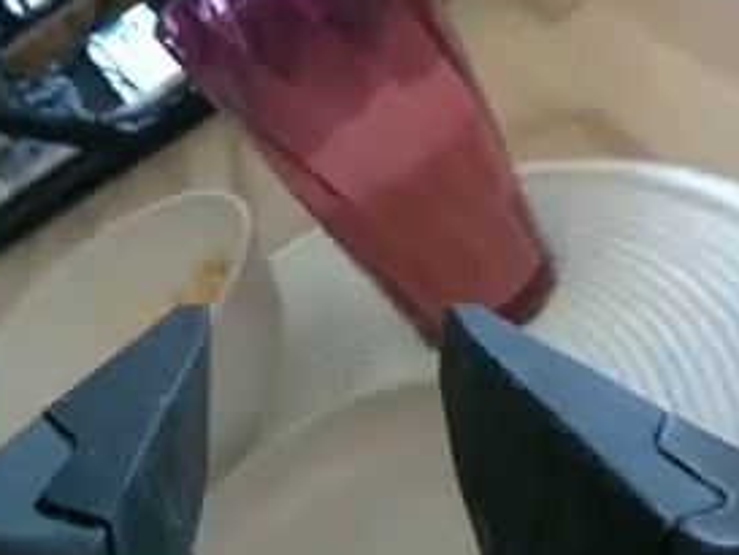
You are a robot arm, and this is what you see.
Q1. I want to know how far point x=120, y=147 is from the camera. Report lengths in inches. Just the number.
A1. 27.7

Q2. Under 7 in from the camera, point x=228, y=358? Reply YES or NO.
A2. NO.

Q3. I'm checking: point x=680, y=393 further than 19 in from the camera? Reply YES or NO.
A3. NO.

